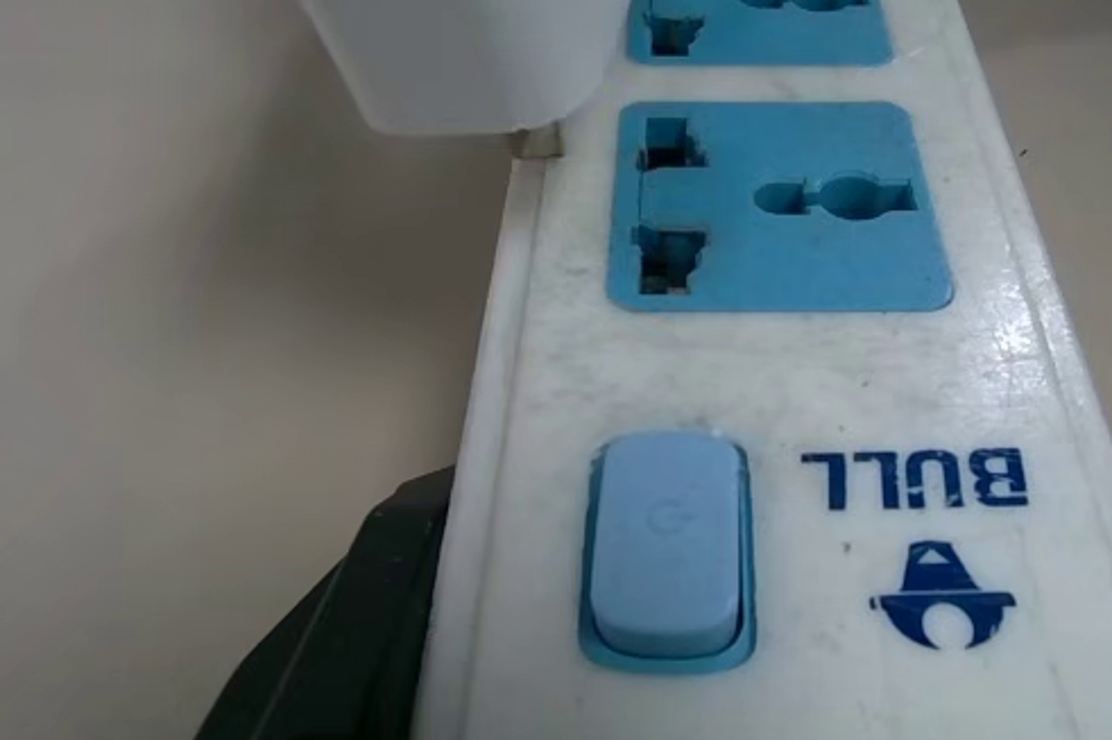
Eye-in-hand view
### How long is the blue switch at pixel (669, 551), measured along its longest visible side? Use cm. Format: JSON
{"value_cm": 1.8}

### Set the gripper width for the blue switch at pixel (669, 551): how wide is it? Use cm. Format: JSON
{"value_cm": 1.3}

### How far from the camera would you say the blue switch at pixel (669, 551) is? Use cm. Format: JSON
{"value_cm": 6.4}

